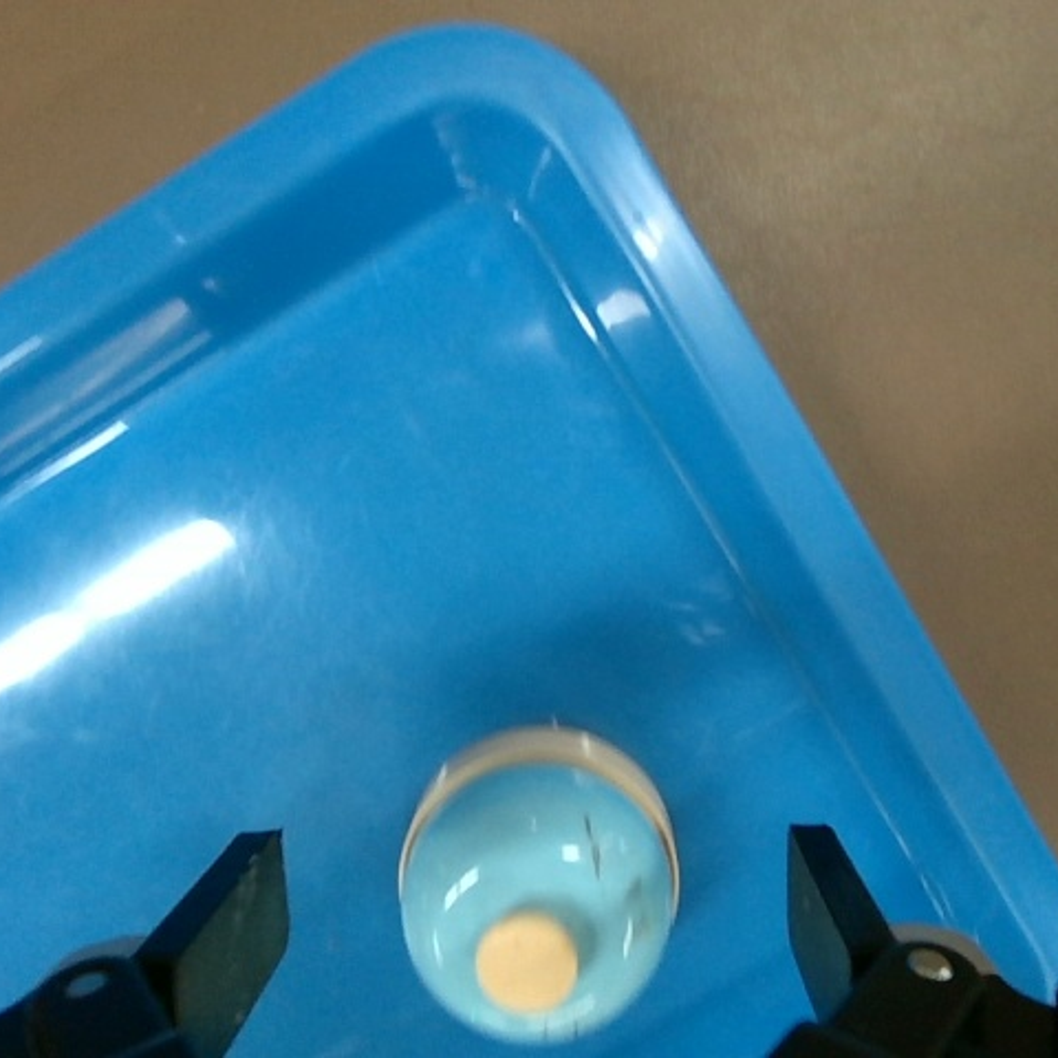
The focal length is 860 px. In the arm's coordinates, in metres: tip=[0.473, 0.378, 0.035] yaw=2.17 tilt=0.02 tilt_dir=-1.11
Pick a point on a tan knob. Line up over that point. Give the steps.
Tan knob: pixel (527, 957)
Going straight down, the gripper lands at: (542, 813)
Offset right in the picture ≈ -0.003 m
Offset up in the picture ≈ -0.027 m
Picture right, in the arm's axes = (cos(yaw), sin(yaw)) = (cos(2.17), sin(2.17)) = (-0.564, 0.826)
Picture up, in the arm's axes = (-sin(yaw), cos(yaw)) = (-0.826, -0.564)
Move = offset right × picture right + offset up × picture up = -0.003 × (-0.564, 0.826) + (-0.027) × (-0.826, -0.564) = (0.024, 0.013) m
New position = tip + move = (0.473, 0.378) + (0.024, 0.013) = (0.497, 0.391) m
Distance to move = √(0.024² + 0.013²) = 0.027 m
Lined up already (within 0.02 m)? 0.027 ≥ 0.02, so no
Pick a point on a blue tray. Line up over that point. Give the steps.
Blue tray: pixel (384, 450)
Going straight down, the gripper lands at: (542, 813)
Offset right in the picture ≈ -0.036 m
Offset up in the picture ≈ 0.074 m
Picture right, in the arm's axes = (cos(yaw), sin(yaw)) = (cos(2.17), sin(2.17)) = (-0.564, 0.826)
Picture up, in the arm's axes = (-sin(yaw), cos(yaw)) = (-0.826, -0.564)
Move = offset right × picture right + offset up × picture up = -0.036 × (-0.564, 0.826) + 0.074 × (-0.826, -0.564) = (-0.041, -0.071) m
New position = tip + move = (0.473, 0.378) + (-0.041, -0.071) = (0.432, 0.307) m
Distance to move = √((-0.041)² + (-0.071)²) = 0.082 m
Lined up already (within 0.02 m)? 0.082 ≥ 0.02, so no
